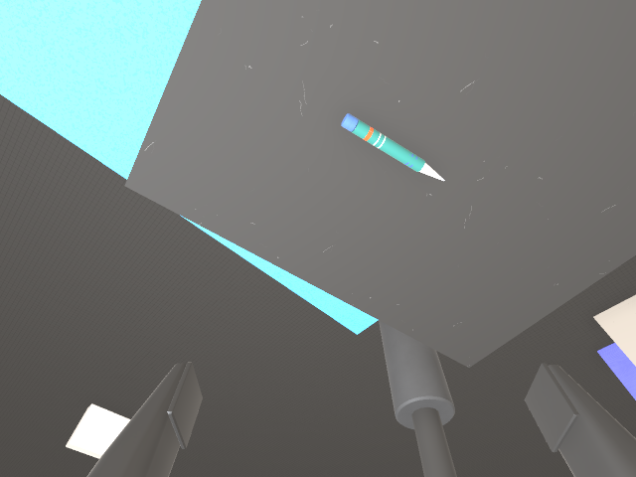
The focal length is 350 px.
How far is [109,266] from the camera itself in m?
1.370

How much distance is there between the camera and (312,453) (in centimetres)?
214.5

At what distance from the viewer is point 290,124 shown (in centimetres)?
31.8

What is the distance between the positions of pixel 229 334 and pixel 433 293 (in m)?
1.314

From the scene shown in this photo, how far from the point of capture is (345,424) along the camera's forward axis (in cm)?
196.3

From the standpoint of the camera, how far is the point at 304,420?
194.7 centimetres

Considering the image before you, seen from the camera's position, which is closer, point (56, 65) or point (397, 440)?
point (56, 65)

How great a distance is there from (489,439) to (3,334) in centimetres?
254.8

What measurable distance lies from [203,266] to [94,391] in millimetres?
1084

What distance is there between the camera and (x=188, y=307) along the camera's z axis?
148.4 centimetres

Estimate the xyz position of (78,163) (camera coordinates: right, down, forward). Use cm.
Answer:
(-77.4, -24.2, 113.7)

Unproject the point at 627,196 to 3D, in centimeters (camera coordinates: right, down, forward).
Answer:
(30.9, -4.2, 35.2)

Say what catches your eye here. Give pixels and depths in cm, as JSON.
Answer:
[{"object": "marker", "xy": [388, 145], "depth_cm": 31.5}]

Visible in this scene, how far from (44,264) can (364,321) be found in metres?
1.447

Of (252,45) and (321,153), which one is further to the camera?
(321,153)

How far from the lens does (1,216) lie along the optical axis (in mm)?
1251

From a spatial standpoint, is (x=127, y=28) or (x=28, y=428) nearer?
(x=127, y=28)

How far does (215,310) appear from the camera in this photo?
4.893 feet
